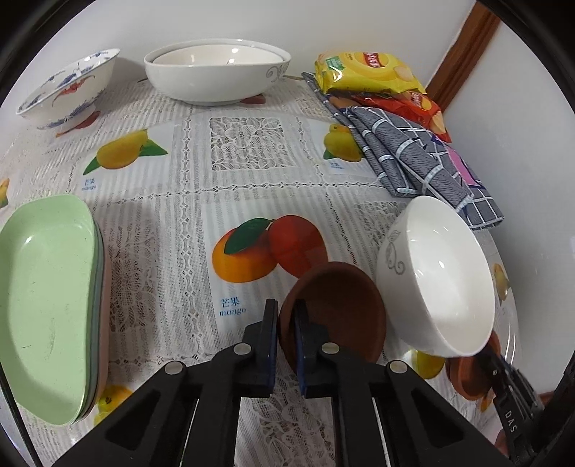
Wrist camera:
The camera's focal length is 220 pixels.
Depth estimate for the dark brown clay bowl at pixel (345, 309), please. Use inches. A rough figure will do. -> 5 in
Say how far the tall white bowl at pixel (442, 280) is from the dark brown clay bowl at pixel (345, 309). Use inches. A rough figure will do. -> 4 in
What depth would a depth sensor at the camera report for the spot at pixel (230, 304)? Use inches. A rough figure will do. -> 5 in
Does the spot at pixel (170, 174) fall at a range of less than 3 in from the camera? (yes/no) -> no
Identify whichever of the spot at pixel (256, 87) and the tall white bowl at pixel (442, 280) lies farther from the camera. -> the spot at pixel (256, 87)
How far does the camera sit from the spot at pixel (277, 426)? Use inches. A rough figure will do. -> 4 in
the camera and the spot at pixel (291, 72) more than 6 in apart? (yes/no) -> yes
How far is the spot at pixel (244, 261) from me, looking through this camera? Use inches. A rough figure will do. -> 6 in
